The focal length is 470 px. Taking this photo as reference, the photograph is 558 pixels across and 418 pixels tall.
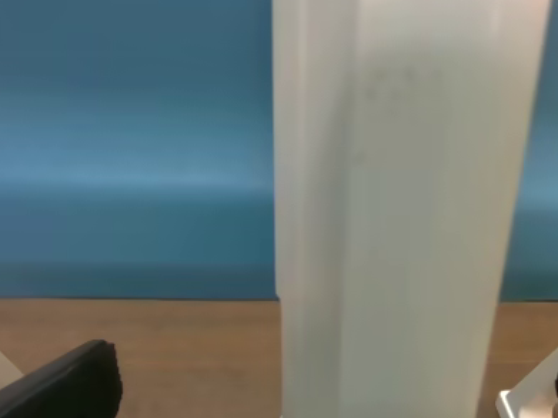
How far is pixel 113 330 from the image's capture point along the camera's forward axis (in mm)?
346

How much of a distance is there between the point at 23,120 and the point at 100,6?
22 mm

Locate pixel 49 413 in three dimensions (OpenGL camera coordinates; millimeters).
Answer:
(-38, -34, -84)

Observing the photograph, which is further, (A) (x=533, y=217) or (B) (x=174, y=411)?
(B) (x=174, y=411)

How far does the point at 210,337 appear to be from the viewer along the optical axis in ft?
1.12

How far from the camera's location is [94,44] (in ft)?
0.24

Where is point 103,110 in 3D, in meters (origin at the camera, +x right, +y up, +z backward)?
(-0.026, 0.015, -0.075)

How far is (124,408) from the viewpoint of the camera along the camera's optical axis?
0.974 ft

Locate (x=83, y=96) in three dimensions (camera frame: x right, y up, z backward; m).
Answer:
(-0.030, 0.017, -0.075)

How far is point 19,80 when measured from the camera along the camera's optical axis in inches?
2.96

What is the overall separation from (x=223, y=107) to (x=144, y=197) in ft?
0.06

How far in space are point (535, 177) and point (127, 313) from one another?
0.33 meters

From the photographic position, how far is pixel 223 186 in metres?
0.08

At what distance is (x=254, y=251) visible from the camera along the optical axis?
0.257 ft

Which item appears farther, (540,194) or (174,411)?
(174,411)

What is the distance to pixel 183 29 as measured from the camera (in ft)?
0.23

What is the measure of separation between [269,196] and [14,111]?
4.1 cm

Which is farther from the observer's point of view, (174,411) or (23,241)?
(174,411)

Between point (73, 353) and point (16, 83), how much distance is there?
49 millimetres

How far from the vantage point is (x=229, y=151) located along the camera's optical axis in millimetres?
75

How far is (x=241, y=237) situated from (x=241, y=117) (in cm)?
1.9
